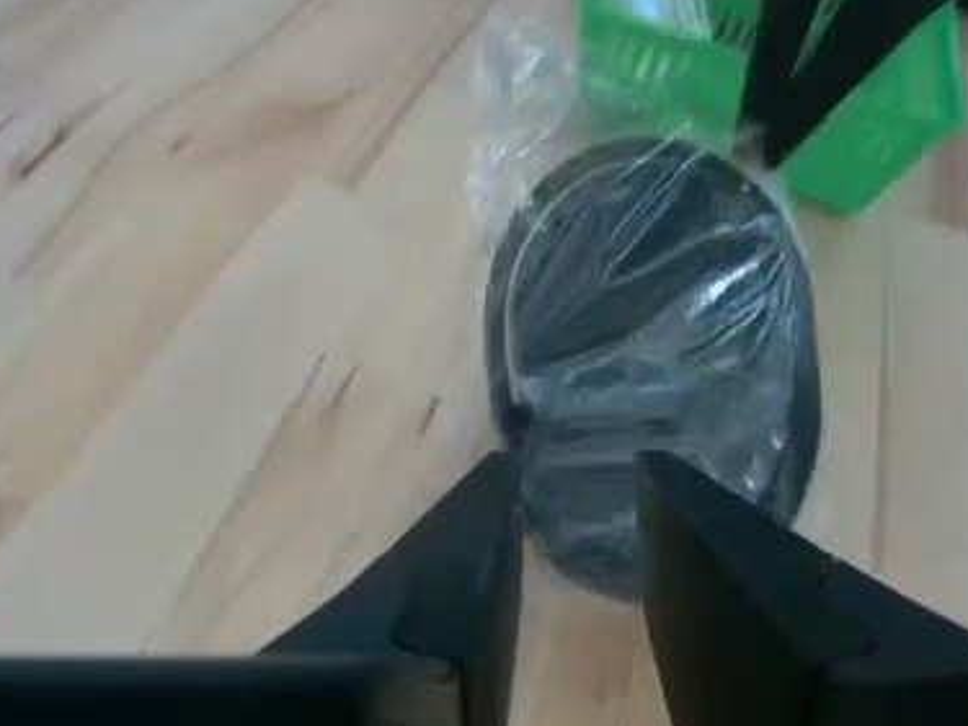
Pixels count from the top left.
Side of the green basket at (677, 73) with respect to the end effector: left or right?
right

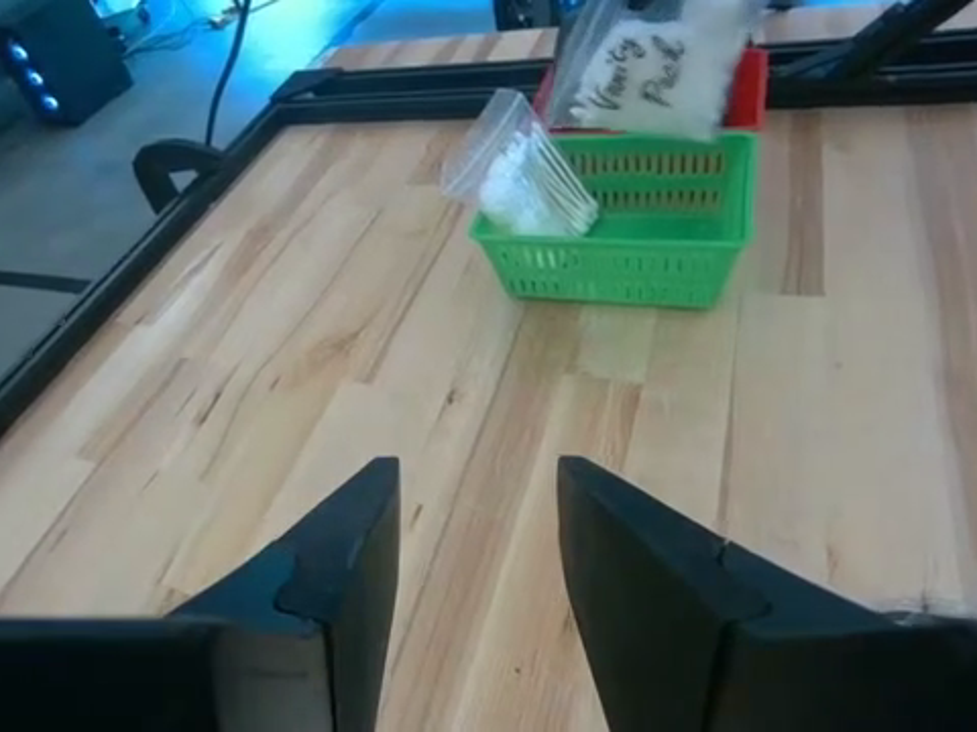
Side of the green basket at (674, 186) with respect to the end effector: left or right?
right

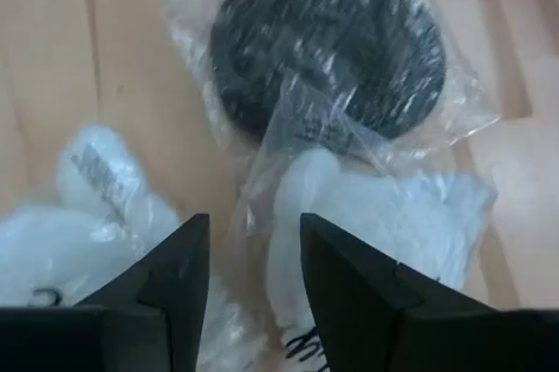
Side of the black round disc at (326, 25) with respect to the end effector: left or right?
right

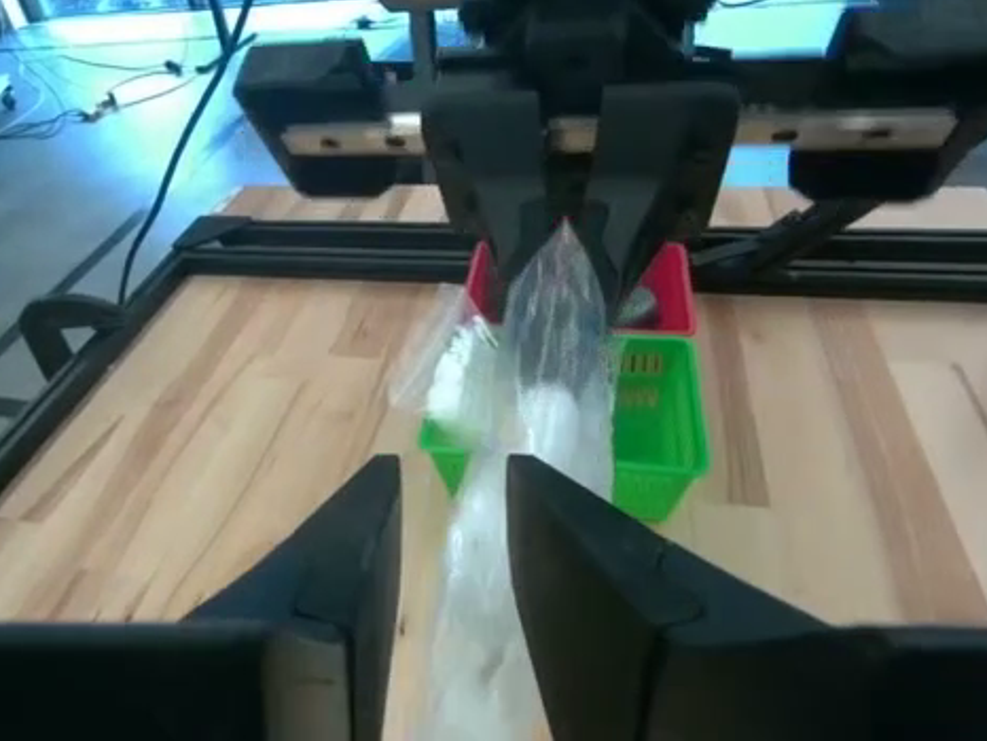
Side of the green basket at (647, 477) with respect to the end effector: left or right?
right

